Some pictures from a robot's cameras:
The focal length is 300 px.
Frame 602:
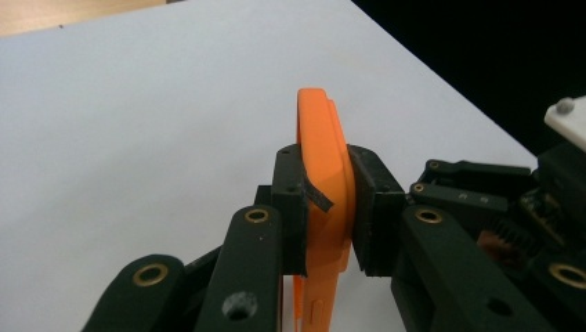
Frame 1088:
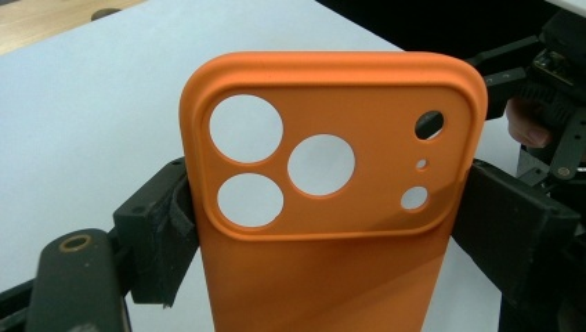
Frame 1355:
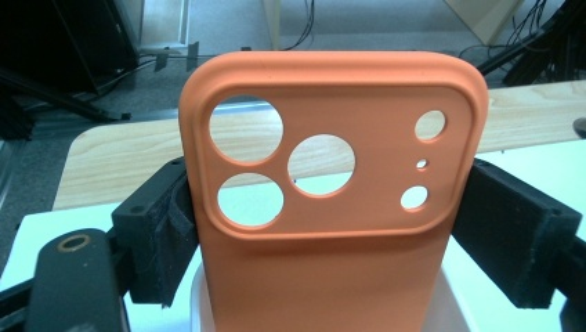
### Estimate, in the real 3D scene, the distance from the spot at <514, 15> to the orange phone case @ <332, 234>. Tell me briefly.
Estimated: 1.970 meters.

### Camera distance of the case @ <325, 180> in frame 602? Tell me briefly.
0.094 meters from the camera.

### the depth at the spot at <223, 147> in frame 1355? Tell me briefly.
0.287 meters from the camera.

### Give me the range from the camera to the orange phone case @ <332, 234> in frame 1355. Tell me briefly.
About 0.085 meters from the camera.

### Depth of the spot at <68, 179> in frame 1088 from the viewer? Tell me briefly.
Somewhere near 0.231 meters.

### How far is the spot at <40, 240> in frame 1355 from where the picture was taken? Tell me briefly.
Around 0.203 meters.

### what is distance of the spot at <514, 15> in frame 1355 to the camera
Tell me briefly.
Maybe 1.509 meters.

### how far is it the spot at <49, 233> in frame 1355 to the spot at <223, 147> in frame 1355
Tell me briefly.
~0.145 meters

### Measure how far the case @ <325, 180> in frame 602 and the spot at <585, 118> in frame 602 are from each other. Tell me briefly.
About 0.110 meters, straight-line.

